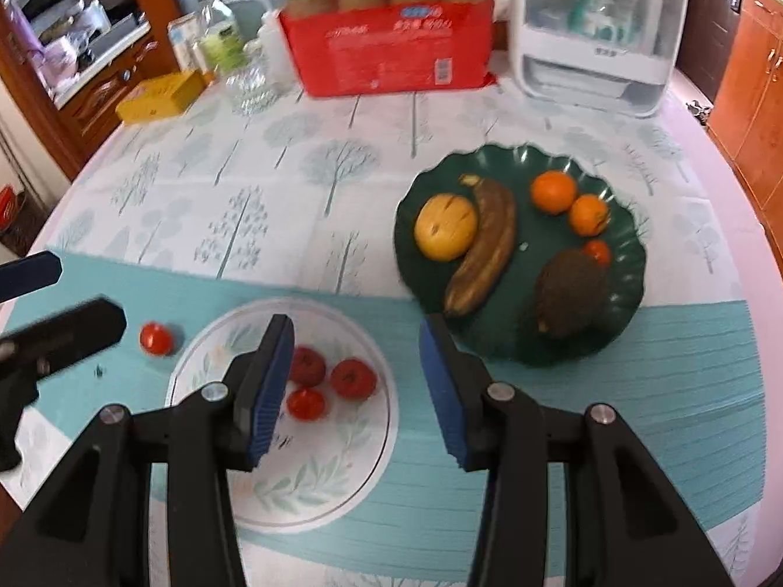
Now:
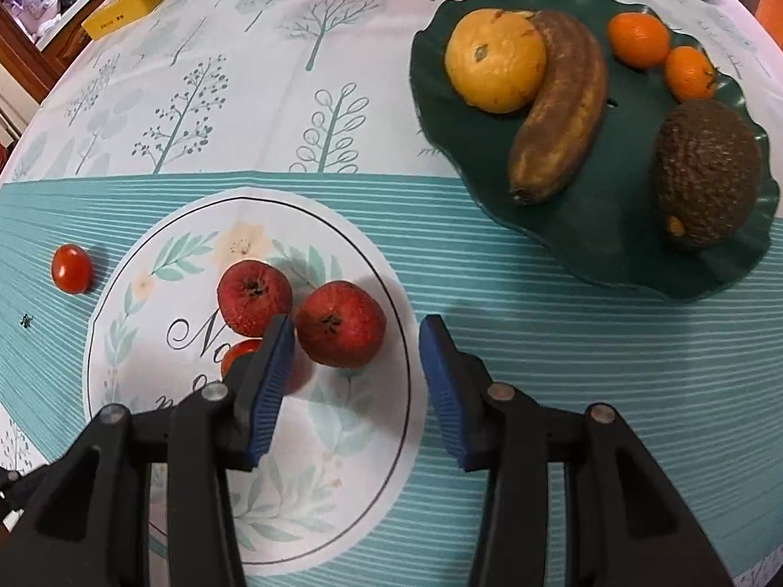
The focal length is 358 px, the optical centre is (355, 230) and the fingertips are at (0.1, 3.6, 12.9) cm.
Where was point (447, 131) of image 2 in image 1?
[413, 274]
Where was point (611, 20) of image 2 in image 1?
[534, 182]
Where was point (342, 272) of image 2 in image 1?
[353, 353]
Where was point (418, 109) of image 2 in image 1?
[397, 262]
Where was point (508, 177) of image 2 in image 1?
[443, 304]
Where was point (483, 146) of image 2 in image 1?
[433, 282]
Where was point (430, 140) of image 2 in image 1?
[403, 282]
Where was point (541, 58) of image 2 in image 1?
[473, 228]
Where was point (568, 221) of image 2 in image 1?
[479, 326]
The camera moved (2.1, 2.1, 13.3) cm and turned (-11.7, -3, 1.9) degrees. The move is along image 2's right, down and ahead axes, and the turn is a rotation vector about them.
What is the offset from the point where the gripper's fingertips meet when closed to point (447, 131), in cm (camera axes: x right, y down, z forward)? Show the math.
Same point in image 1: (413, 274)
Lens distortion: too large to triangulate
Estimated depth: about 15.5 cm
Right of the camera: about 4.2 cm
Down from the camera: about -4.5 cm
Offset = (right, down, depth) - fingertips = (4.2, -4.5, 15.5) - (0.1, 3.6, 12.9) = (4.1, -8.1, 2.6) cm
Between the fingers? no
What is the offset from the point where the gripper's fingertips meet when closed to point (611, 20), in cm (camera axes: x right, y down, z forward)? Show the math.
Same point in image 1: (534, 182)
Lens distortion: too large to triangulate
Estimated depth: about 16.0 cm
Right of the camera: about 16.9 cm
Down from the camera: about -13.9 cm
Offset = (right, down, depth) - fingertips = (16.9, -13.9, 16.0) - (0.1, 3.6, 12.9) = (16.8, -17.5, 3.1) cm
Between the fingers? no
